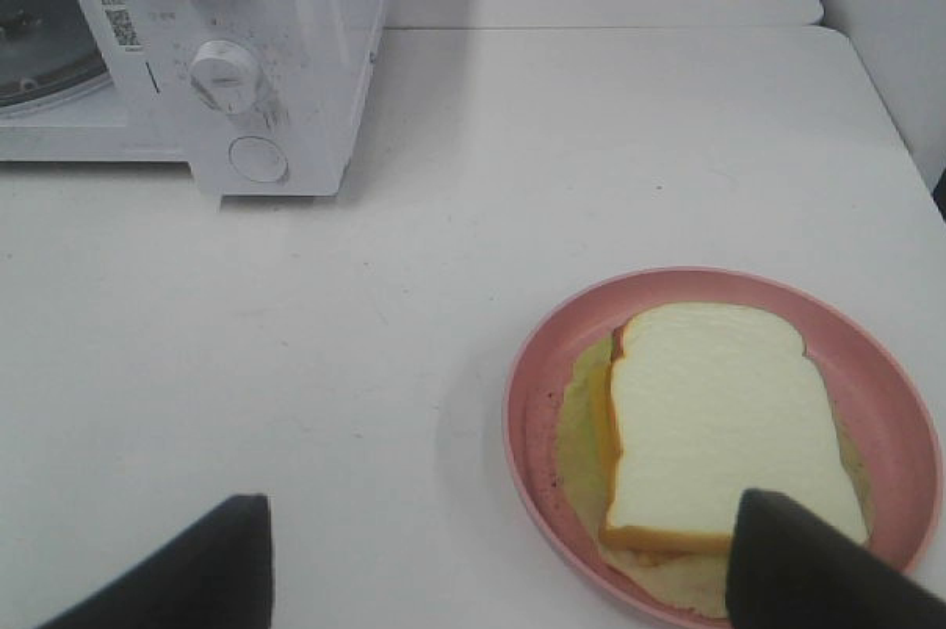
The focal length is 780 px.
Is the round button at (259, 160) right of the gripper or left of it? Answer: left
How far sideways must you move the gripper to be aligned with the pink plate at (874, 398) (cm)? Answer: right 20.3 centimetres
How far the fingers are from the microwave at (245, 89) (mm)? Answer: approx. 396 millimetres
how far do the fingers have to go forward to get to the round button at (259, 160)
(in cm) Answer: approx. 41.1 centimetres
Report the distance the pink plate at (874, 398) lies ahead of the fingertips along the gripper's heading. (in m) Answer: approx. 0.272 metres
